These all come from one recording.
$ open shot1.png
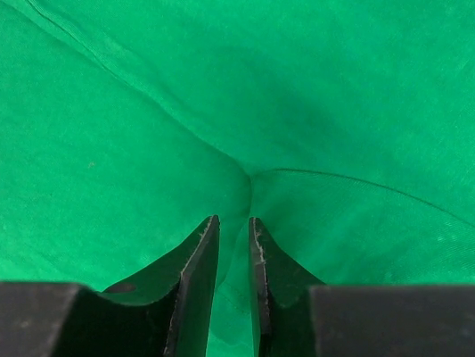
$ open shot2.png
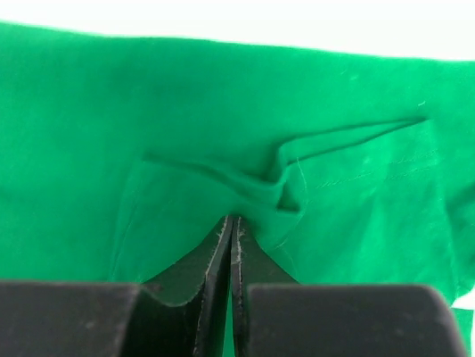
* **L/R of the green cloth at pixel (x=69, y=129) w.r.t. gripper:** left
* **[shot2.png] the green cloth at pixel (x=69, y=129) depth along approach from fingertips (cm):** 3.5
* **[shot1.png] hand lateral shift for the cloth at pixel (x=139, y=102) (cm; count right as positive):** -4.9
